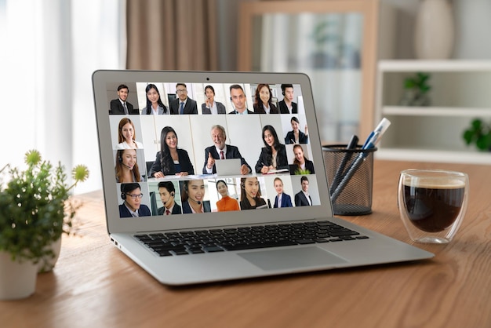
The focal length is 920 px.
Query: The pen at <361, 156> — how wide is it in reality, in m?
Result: Somewhere near 0.009m.
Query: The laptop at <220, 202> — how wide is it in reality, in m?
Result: Somewhere near 0.289m.
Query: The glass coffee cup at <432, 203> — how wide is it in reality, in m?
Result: Somewhere near 0.087m.
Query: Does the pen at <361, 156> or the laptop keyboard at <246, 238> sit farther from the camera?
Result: The pen sits farther back.
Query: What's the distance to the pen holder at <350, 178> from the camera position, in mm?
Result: I'd say 1279mm.
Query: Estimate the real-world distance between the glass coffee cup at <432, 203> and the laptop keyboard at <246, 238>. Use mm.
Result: About 228mm apart.
